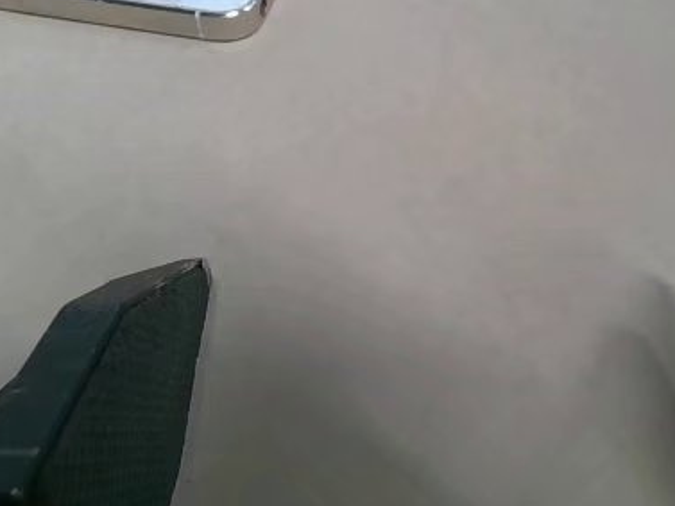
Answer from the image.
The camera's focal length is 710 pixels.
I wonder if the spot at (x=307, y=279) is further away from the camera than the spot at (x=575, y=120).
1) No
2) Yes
1
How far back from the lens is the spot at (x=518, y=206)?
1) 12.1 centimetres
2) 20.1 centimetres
1
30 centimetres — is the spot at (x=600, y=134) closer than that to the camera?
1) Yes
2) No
1
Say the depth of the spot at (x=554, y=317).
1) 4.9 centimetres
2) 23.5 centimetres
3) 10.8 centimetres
3
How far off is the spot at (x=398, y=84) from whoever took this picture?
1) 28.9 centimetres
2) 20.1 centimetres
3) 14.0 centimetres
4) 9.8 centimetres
3
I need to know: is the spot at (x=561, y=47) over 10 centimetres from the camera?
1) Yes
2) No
1
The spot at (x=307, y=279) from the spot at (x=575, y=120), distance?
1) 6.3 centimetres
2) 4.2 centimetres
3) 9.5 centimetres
1
